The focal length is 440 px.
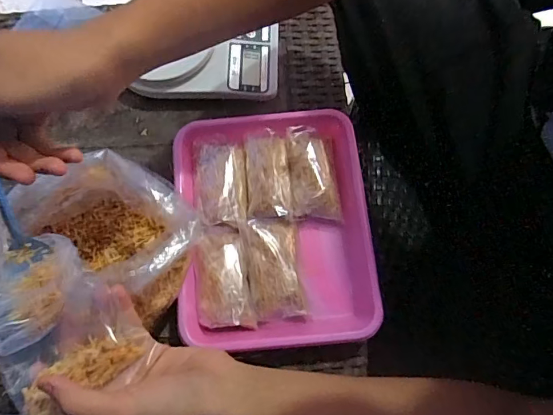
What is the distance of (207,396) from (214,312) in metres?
0.120

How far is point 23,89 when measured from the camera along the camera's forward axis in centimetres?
23.0

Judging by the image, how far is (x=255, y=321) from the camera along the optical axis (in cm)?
39.4

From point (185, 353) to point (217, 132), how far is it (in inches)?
8.41

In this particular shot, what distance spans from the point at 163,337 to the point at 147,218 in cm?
11.5

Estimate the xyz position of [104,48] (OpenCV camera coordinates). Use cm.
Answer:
(-9.9, -9.1, 24.9)

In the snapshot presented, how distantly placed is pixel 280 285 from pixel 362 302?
7.8cm

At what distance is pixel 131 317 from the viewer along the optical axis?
1.038 ft

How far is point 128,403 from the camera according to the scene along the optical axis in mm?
257

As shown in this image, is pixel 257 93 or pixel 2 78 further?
pixel 257 93

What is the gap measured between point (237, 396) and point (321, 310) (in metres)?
0.143

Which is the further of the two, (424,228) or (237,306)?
(424,228)

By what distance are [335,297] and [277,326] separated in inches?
2.39

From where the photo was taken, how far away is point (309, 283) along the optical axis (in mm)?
413

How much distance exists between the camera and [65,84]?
9.46 inches

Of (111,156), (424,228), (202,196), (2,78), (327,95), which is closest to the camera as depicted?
(2,78)

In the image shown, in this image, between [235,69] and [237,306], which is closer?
[237,306]

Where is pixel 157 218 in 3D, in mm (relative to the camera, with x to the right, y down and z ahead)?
(-105, 10, 382)

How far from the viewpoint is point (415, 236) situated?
1.849 ft

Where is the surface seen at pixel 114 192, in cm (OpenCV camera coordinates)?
(-14.5, -1.4, 38.8)

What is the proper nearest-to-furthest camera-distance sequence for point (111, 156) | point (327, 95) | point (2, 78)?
1. point (2, 78)
2. point (111, 156)
3. point (327, 95)

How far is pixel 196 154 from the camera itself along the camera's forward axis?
43.1 centimetres

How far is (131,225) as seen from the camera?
0.397m
